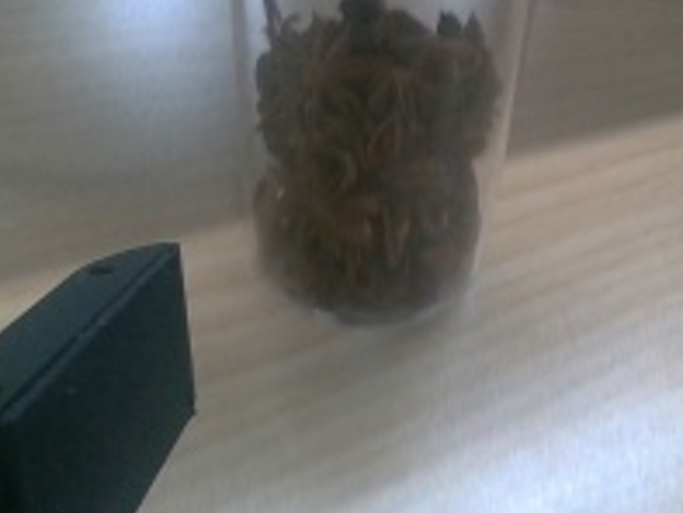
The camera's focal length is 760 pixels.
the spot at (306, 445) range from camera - 0.139 m
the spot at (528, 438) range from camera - 0.139 m
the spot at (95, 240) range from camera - 0.178 m
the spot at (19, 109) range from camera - 0.218 m
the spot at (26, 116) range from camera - 0.215 m
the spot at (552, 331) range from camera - 0.159 m
